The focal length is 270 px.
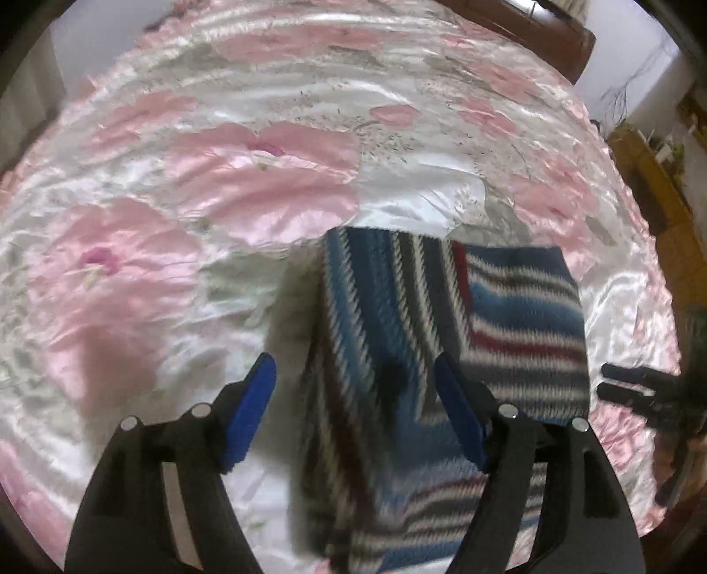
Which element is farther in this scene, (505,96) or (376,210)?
(505,96)

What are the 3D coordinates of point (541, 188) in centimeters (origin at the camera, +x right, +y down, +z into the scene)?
(32.9, -18.1, 37.3)

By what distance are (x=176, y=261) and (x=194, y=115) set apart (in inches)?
8.27

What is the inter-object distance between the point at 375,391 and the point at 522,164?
0.474 m

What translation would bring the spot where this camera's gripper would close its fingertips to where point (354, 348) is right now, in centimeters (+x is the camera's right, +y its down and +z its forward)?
(0.0, -0.2, 2.3)

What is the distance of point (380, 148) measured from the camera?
0.937ft

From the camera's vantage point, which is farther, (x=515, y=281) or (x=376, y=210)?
(x=376, y=210)

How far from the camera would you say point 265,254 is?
0.204 metres

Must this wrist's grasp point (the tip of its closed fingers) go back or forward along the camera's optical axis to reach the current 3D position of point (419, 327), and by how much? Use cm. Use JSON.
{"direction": "forward", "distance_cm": 3.2}

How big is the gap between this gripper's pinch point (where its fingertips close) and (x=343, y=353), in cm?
2.3

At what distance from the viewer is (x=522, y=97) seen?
52.0 cm

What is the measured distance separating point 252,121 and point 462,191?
264 mm

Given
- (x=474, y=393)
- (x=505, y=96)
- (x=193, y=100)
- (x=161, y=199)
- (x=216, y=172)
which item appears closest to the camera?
(x=474, y=393)

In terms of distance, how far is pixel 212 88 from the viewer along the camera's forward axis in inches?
10.29

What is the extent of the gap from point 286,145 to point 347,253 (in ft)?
0.533

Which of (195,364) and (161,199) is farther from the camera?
(161,199)

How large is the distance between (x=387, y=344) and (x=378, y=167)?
201mm

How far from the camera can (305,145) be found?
256mm

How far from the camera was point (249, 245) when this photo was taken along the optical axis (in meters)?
0.202

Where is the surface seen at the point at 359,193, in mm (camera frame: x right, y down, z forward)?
(4, -94, 250)

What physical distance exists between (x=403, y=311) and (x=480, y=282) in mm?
70

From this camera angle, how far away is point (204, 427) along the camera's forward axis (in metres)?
0.062

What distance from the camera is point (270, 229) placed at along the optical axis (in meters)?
0.211

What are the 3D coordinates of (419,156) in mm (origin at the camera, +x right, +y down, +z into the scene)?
(79, -165, 299)

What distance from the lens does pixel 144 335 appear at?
15.2 centimetres

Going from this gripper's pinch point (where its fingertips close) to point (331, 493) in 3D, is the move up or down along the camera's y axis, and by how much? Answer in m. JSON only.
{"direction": "down", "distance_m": 0.094}

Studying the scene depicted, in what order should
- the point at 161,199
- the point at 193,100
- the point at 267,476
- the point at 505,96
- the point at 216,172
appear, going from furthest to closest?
the point at 505,96, the point at 193,100, the point at 216,172, the point at 161,199, the point at 267,476
